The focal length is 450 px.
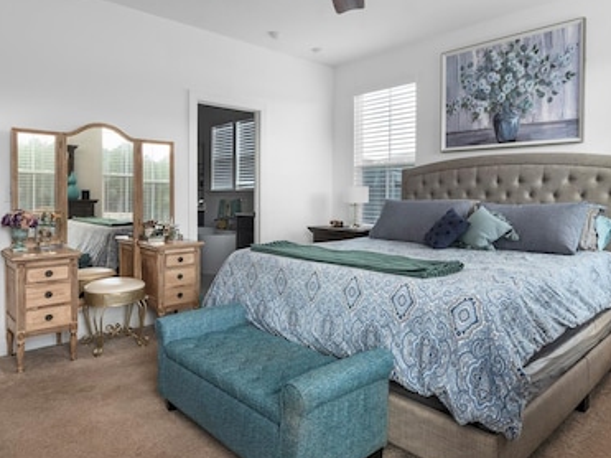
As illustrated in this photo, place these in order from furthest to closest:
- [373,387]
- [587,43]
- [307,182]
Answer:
[307,182], [587,43], [373,387]

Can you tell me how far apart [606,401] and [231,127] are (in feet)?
20.3

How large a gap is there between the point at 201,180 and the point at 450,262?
6.09 m

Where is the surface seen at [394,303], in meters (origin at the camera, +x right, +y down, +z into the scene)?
(0.41, 0.33, 2.03)

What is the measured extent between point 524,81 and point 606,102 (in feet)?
2.28

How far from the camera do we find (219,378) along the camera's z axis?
6.90 feet

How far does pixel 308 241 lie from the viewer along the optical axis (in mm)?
5581

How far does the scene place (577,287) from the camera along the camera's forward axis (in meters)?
2.45

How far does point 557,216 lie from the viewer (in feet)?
10.1

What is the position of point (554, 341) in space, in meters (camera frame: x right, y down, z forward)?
(1.21, 0.54, 2.15)

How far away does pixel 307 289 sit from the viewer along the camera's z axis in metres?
2.46

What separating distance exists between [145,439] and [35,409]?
0.80 meters

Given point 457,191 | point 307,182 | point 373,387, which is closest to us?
point 373,387

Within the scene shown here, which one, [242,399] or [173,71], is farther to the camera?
[173,71]

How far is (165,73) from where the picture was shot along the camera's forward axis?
430cm

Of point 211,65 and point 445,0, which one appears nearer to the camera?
point 445,0

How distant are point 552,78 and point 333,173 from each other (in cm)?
283

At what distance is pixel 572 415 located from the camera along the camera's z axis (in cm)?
244

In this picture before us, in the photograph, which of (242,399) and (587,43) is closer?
(242,399)

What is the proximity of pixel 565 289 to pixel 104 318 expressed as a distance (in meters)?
3.55

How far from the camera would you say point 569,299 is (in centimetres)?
232

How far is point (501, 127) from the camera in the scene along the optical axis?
393 centimetres

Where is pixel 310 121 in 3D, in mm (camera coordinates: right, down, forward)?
(79, -1337, 5499)
